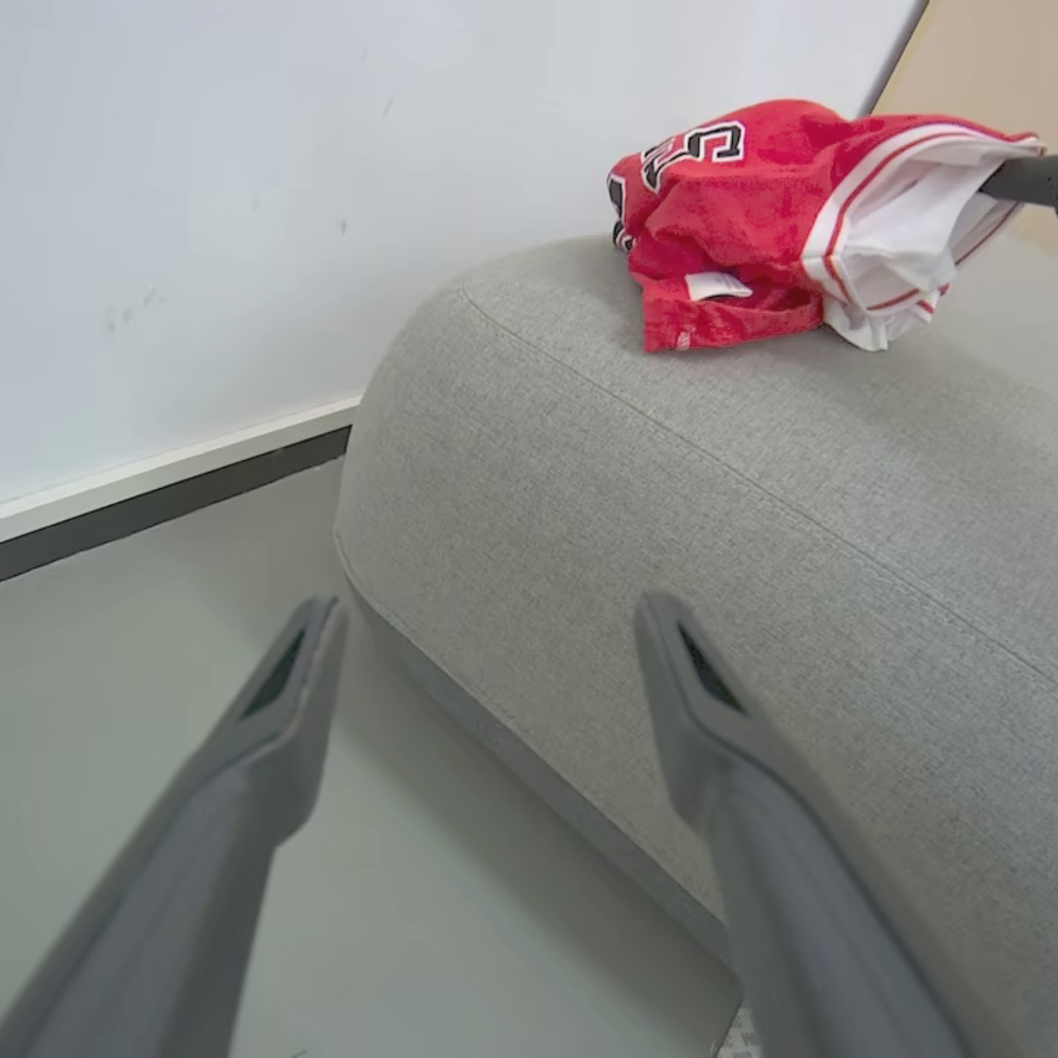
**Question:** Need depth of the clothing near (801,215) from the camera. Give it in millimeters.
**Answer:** 361 mm

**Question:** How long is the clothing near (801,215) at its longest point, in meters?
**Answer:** 0.20 m

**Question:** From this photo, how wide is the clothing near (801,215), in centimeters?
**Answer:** 11 cm

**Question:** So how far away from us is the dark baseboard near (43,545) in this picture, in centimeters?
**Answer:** 58 cm

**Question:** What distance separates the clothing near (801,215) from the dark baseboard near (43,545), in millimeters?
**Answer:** 585 mm

